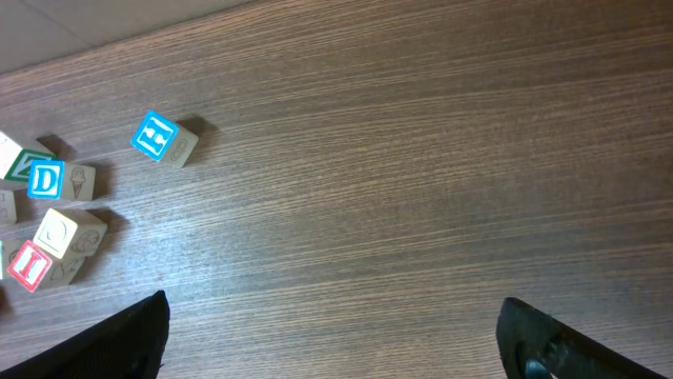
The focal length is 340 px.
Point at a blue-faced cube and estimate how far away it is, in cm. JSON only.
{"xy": [164, 141], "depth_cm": 25.0}
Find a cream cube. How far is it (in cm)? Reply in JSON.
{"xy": [70, 231], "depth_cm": 25.4}
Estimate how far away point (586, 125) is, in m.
0.240
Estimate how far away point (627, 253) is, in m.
0.229
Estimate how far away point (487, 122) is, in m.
0.250
